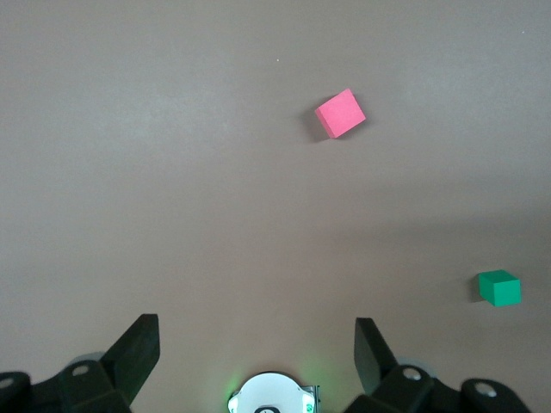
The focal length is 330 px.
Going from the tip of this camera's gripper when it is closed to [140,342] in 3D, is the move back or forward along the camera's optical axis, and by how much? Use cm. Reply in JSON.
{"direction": "back", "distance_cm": 3.4}

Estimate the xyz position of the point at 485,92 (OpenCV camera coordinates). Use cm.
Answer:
(37.8, -21.4, 60.1)

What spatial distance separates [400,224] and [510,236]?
0.724ft

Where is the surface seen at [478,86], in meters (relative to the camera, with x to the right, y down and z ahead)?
(0.363, -0.225, 0.599)

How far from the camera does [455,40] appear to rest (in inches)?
23.01

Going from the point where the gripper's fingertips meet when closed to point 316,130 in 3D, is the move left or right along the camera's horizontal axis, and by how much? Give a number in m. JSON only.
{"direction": "right", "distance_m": 0.081}

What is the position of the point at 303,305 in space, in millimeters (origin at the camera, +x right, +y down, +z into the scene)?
(52, 195, 687)

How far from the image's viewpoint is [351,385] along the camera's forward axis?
725mm

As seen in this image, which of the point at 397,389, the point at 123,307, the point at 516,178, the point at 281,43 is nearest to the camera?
the point at 397,389

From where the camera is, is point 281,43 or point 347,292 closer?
point 281,43

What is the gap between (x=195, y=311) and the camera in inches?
27.27

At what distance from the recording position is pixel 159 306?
2.267ft

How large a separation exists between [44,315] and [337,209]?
0.651 metres

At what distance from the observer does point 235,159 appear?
2.065 ft

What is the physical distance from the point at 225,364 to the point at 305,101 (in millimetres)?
567

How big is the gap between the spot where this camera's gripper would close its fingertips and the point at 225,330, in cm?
57.9

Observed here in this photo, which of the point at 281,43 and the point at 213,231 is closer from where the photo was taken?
the point at 281,43

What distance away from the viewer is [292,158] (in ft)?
2.061

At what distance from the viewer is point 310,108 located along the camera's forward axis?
24.01 inches

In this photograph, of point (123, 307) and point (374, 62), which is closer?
point (374, 62)

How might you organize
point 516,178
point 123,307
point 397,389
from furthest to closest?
point 123,307 > point 516,178 > point 397,389

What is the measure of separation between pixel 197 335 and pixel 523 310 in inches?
26.88

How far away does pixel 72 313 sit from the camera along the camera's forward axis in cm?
69.6

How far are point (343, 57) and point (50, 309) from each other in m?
0.772

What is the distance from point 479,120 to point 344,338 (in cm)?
50.4

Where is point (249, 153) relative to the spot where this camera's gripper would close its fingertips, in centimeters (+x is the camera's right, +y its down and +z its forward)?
(-4.4, -16.9, 46.3)

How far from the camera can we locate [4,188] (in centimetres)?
64.4
